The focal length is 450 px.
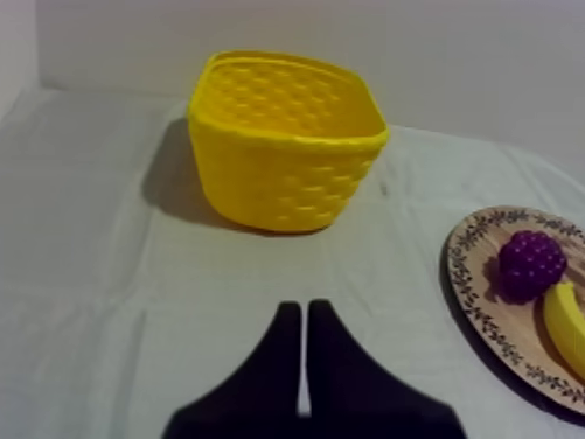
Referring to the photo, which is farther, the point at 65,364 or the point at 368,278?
the point at 368,278

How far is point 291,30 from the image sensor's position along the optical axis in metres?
0.623

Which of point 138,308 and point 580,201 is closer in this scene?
point 138,308

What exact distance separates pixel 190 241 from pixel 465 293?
0.879ft

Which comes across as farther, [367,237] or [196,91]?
[367,237]

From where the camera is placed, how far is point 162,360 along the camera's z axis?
314mm

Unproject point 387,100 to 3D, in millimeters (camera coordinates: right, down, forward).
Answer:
(151, -189, 693)

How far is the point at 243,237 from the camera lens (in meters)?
0.439

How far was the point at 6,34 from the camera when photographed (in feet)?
1.611

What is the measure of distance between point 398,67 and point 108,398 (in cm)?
60.4

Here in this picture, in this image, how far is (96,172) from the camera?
1.582ft

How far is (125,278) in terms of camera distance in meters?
0.369

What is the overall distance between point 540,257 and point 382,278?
0.552 ft

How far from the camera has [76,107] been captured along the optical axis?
23.38 inches

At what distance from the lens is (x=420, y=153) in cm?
65.0

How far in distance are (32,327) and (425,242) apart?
1.302 feet

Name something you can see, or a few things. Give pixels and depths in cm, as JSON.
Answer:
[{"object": "board", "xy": [478, 316], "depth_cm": 38.6}, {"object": "basket", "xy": [286, 140], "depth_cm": 37.5}, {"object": "grapes", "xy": [531, 263], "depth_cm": 40.4}]

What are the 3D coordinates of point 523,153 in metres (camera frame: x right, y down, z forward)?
(0.421, -0.121, 0.740)
